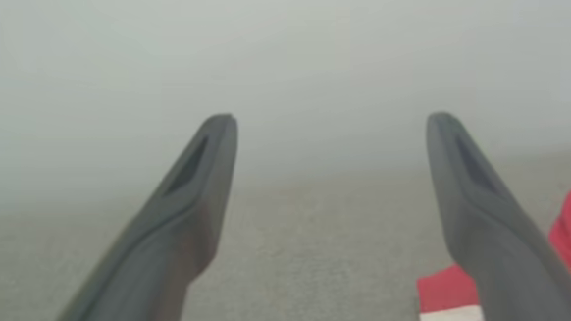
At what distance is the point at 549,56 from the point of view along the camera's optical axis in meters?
0.635

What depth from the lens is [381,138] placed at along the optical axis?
66.4 cm

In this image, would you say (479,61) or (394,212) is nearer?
(394,212)

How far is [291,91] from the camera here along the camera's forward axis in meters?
0.607

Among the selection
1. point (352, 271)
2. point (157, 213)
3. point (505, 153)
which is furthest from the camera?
point (505, 153)

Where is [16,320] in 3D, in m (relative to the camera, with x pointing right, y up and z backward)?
(-0.169, -0.100, -0.337)

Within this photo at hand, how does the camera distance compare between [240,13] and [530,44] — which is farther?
[530,44]

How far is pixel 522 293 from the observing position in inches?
2.57

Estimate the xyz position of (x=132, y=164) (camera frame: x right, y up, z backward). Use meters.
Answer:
(-0.189, -0.003, -0.633)

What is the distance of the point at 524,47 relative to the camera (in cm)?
62.1

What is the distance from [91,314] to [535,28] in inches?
26.93

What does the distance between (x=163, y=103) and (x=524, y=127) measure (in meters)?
0.518

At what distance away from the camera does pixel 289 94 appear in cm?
60.8

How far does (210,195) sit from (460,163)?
45 millimetres

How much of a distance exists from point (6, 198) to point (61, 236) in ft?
0.896

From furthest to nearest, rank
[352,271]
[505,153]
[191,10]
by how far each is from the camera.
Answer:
[505,153] > [191,10] > [352,271]

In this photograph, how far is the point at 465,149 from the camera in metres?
0.087

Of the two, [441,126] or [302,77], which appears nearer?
[441,126]

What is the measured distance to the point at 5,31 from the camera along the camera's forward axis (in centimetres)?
52.7

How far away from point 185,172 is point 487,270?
54 mm

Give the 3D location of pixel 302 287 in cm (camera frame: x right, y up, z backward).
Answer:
(1.2, -8.7, -34.8)

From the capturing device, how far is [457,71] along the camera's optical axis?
62.5 cm

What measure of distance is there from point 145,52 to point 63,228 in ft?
0.727
